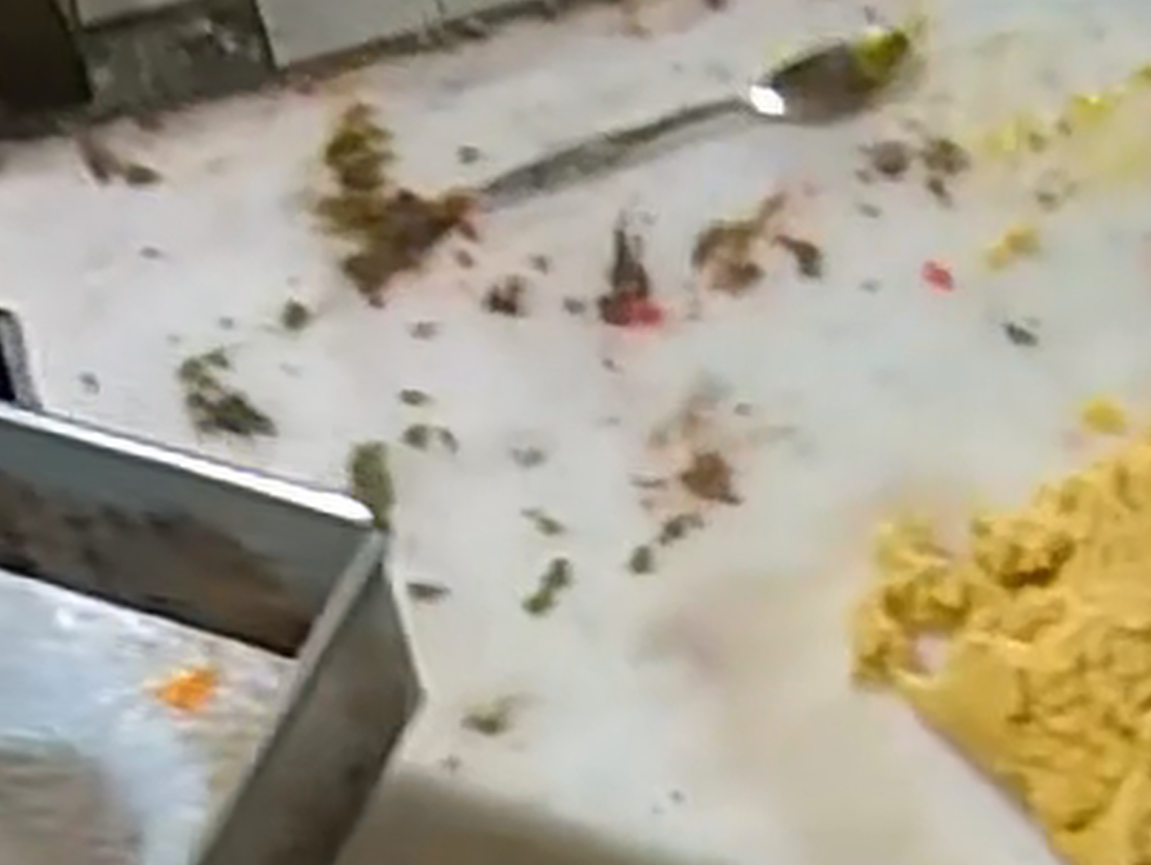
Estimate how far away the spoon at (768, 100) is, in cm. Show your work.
Edge pixels: (468, 200), (913, 52)
Actual span parallel to the image plane ≈ 17.5 cm
Apparent span = √((913 − 468)² + (200 − 52)²) = 469 px
Focal length ≈ 1970 px
Distance = focal length × actual span ÷ apparent span = 1970 × 17.5 ÷ 469 = 73.5 cm
